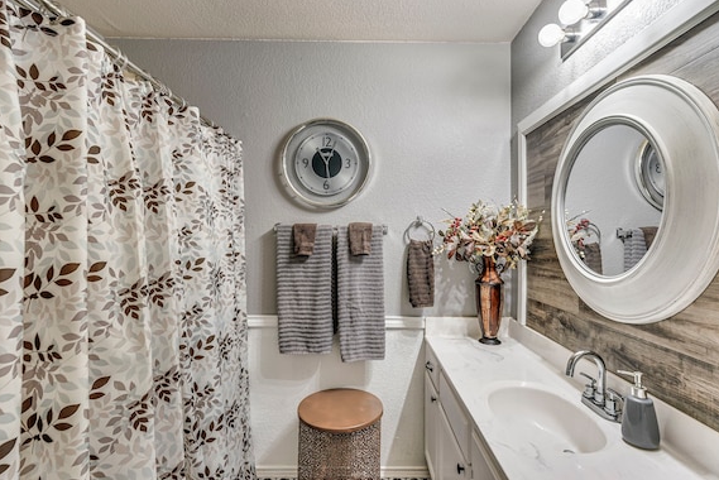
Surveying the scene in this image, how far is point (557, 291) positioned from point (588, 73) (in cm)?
85

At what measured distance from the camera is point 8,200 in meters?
0.60

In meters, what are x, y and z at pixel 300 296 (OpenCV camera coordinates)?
(-0.32, 0.31, 1.77)

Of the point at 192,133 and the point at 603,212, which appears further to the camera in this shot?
the point at 192,133

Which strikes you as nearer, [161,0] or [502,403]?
[502,403]

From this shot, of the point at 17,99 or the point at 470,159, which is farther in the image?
the point at 470,159

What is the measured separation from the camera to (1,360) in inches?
22.4

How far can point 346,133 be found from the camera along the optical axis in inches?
72.5

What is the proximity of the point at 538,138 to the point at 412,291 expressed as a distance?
986mm

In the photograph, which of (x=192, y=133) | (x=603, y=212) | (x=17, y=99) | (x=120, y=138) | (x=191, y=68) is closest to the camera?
(x=17, y=99)

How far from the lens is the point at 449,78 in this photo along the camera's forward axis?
182 centimetres

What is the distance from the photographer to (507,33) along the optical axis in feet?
5.68

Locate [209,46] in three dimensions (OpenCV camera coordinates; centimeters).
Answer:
(-85, -110, 188)

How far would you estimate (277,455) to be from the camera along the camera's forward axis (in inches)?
73.3

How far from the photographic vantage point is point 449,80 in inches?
71.7

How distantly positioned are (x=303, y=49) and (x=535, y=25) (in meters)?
1.21

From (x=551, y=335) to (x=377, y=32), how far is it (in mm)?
1760

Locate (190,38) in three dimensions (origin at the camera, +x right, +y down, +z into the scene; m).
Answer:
(-0.95, -1.14, 1.89)

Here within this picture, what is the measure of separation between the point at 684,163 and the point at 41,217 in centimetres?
150

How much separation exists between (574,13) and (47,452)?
194 centimetres

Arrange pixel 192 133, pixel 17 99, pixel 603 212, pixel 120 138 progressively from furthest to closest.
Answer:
1. pixel 192 133
2. pixel 603 212
3. pixel 120 138
4. pixel 17 99

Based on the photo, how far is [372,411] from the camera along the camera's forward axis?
5.09ft

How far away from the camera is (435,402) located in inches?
61.2
